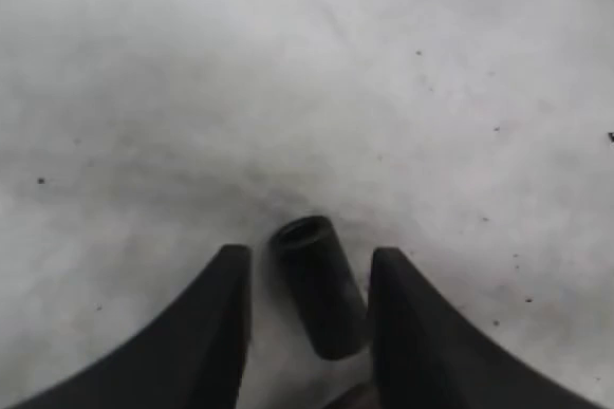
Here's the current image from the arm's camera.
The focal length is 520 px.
Query: Longest visible extent of the dark sleeve at [319, 285]?
Result: about 3.7 cm
Query: Let me know whether the dark sleeve at [319, 285] exceeds 4 cm in width.
Result: no
